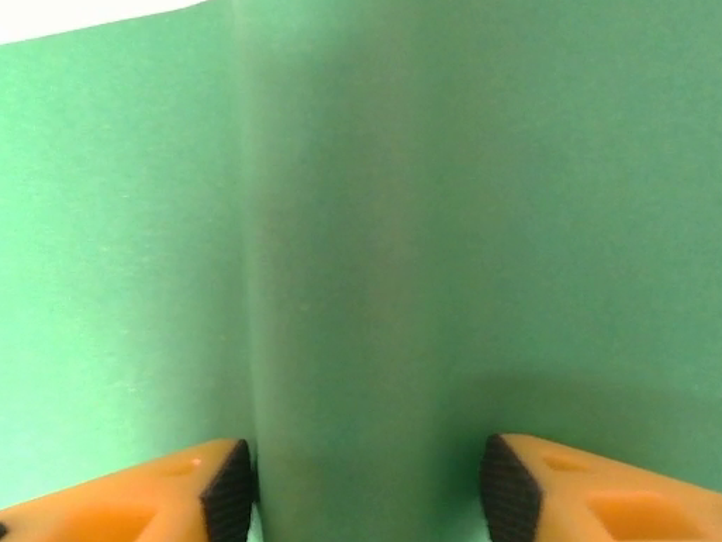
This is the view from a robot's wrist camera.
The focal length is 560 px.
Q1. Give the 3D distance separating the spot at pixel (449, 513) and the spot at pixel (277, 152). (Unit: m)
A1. My estimate is 0.065 m.

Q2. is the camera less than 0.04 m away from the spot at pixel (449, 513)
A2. no

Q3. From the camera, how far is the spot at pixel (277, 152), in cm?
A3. About 8.3 cm from the camera.

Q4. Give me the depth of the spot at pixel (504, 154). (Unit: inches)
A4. Depth: 3.3 in.

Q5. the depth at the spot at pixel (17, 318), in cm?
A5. Its depth is about 10.3 cm.

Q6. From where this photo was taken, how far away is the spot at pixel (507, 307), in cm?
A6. It's roughly 8.7 cm from the lens.

